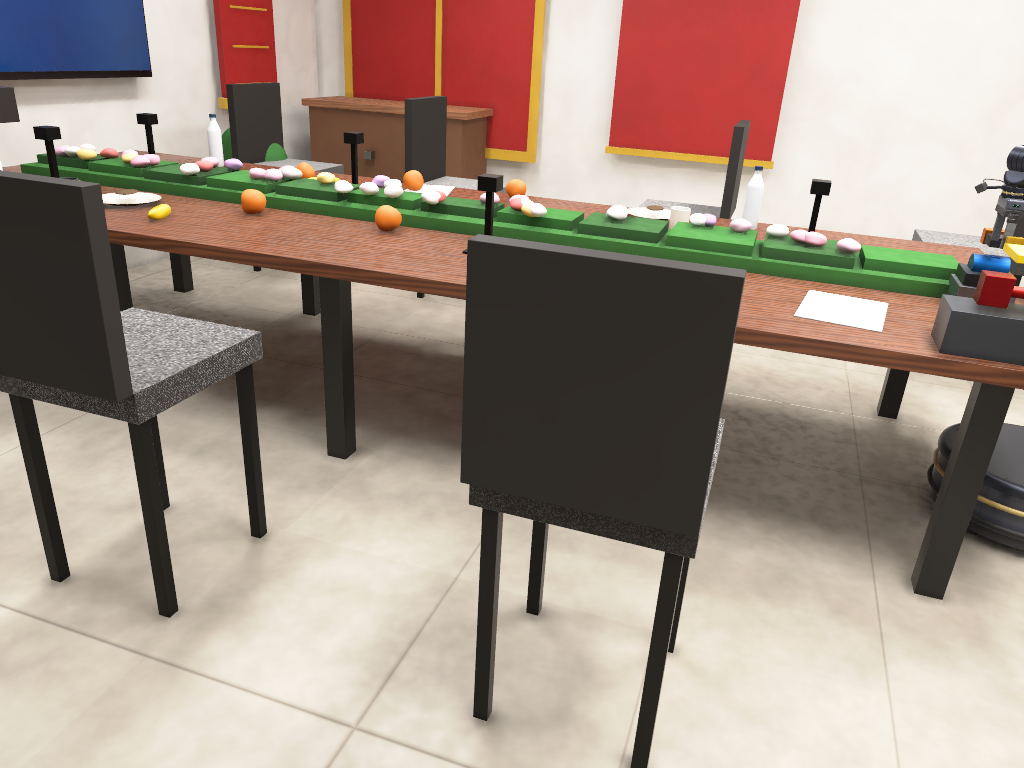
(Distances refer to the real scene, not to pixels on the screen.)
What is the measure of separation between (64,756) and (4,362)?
35.50 inches

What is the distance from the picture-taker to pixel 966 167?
526.6 cm

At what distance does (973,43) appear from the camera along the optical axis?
16.418 feet

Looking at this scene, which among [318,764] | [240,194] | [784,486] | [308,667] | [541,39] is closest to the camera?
[318,764]

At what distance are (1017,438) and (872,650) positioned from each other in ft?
4.00

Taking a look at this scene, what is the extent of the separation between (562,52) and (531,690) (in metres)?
5.14

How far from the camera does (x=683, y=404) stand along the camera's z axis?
129.4cm

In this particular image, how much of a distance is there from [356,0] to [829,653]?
592.1cm

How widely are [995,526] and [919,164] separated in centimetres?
364.7

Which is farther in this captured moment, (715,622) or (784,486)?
(784,486)

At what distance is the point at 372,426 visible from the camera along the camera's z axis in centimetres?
318.2

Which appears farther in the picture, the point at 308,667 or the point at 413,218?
the point at 413,218

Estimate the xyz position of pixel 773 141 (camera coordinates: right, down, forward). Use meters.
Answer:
(1.867, -1.731, 5.515)

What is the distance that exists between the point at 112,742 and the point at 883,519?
2450 mm

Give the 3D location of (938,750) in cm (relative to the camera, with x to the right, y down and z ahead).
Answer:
(100.5, 86.4, 182.1)

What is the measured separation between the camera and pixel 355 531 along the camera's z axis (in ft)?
8.21

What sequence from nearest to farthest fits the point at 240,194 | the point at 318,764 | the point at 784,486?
the point at 318,764, the point at 784,486, the point at 240,194

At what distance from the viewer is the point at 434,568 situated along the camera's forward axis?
2.35 metres

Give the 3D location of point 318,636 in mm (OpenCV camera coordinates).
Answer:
(-515, 672, 2056)

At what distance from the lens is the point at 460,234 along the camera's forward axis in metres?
3.02

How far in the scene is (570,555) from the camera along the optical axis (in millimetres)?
2444

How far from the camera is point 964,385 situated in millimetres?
3947

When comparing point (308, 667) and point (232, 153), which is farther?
point (232, 153)
